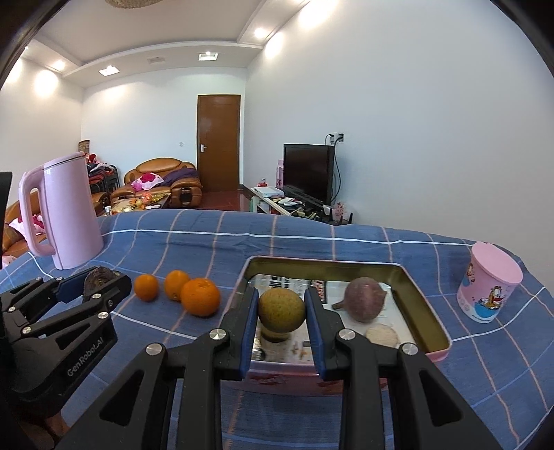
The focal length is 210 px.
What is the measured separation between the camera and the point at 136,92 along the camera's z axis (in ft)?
8.866

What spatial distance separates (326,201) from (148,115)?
152.05 inches

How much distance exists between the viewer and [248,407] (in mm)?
127

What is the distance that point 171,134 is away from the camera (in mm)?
3384

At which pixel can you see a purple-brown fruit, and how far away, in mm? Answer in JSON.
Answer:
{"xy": [362, 299], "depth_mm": 201}

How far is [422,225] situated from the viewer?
3.165 ft

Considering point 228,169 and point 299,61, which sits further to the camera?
point 228,169

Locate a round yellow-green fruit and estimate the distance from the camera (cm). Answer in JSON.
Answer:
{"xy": [281, 310], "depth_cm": 10.5}

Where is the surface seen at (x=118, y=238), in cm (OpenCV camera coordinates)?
(-33.6, 0.0, 35.1)

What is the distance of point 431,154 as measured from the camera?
0.830 metres

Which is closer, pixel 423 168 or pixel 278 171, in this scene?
pixel 423 168

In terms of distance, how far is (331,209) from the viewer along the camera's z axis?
138.5cm

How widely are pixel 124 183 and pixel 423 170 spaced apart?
4.479 m

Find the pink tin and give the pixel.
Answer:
(440,350)

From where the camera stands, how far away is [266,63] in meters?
2.492

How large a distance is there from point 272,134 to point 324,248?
273.8 cm

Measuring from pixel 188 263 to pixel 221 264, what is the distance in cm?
5.5

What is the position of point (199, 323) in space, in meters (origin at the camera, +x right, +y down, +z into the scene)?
(-0.087, 0.093, 0.208)

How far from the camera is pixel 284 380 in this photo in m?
0.129
